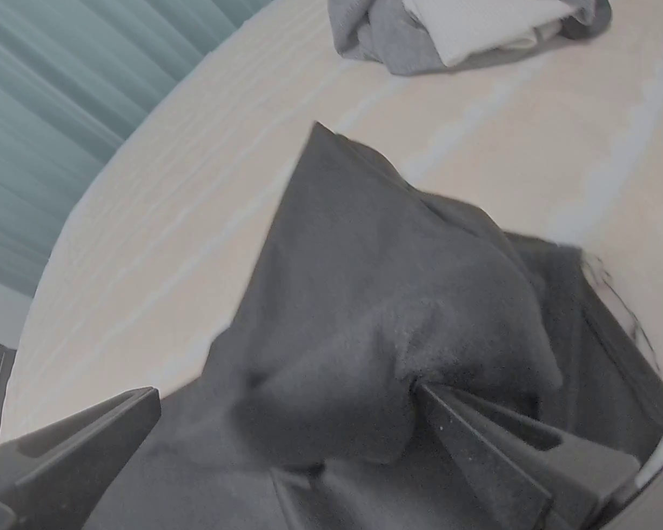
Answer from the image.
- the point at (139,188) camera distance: 39 centimetres
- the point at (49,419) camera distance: 23 centimetres
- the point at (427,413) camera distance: 9 centimetres
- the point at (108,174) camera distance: 70 centimetres
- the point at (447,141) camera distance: 14 centimetres
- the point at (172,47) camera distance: 87 centimetres
